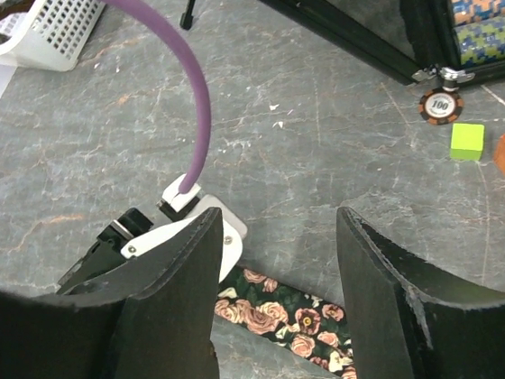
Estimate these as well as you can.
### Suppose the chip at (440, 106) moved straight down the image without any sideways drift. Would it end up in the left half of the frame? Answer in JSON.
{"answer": "no"}

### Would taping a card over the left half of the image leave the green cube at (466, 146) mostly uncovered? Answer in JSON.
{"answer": "yes"}

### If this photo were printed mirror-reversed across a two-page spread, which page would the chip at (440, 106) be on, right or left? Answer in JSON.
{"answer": "left"}

